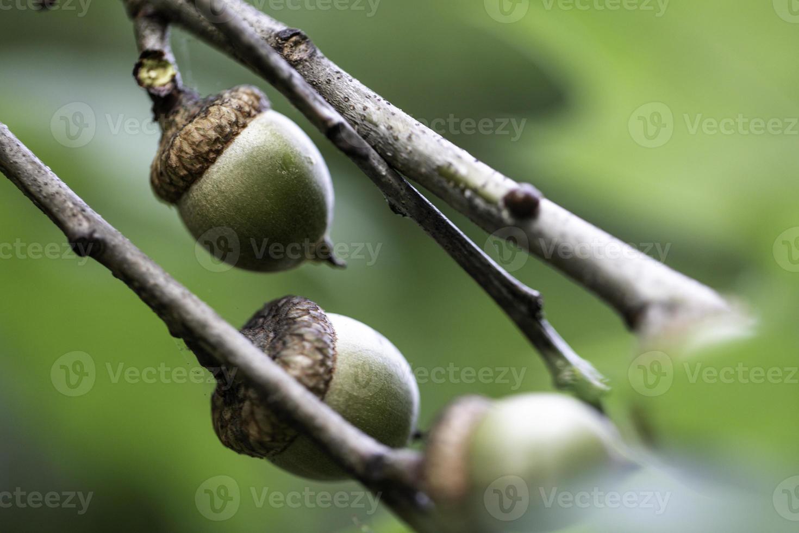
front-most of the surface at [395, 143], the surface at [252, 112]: The surface at [395, 143].
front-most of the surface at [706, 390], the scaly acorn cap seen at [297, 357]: The surface at [706, 390].
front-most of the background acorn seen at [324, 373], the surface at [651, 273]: The surface at [651, 273].
